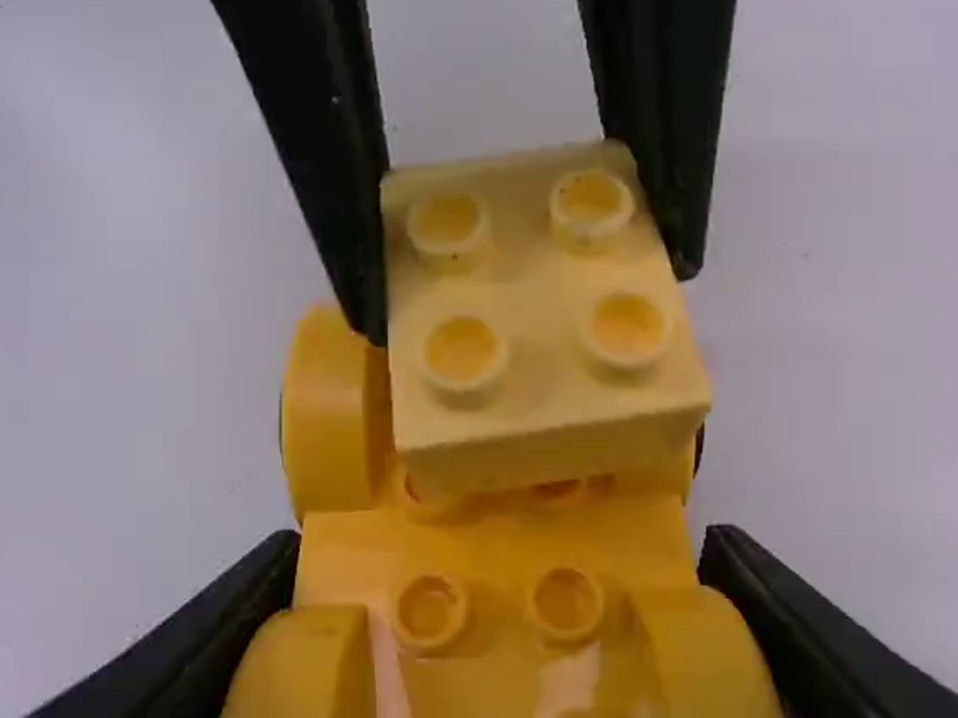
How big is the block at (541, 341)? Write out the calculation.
Actual size ≈ 4.0 cm
Opposite edges: (515, 154), (561, 479)
Size in pixels = √((561 − 515)² + (479 − 154)²) = 328 px
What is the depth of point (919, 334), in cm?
12.6
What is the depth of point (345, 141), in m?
0.06
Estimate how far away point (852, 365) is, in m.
0.12
